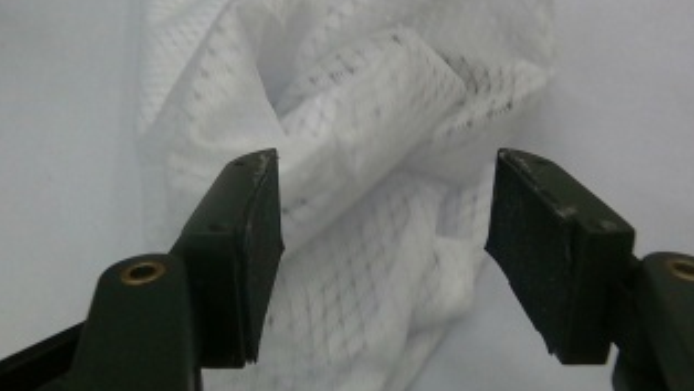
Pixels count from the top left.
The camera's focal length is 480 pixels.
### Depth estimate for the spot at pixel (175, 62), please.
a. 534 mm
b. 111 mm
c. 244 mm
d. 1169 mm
c

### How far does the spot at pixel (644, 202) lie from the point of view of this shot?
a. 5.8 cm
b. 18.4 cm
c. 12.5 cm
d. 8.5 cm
b

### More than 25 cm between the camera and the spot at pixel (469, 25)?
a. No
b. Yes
a

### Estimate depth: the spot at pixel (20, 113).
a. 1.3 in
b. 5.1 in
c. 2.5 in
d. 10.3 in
d

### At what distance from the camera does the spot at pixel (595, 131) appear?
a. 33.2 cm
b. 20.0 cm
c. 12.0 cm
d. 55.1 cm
b

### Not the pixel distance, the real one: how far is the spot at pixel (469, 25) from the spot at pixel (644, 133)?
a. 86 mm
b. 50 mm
a

